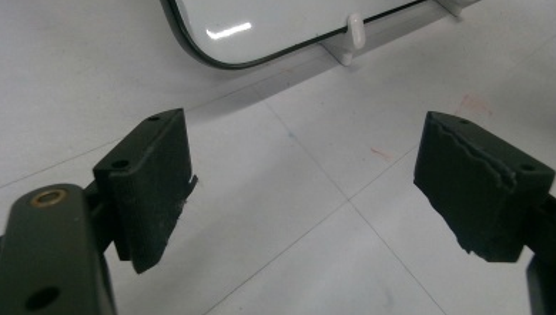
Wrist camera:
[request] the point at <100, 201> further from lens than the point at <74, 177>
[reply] no
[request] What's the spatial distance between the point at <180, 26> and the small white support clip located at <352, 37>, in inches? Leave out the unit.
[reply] 4.5
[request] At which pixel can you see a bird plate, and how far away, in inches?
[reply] not in this picture
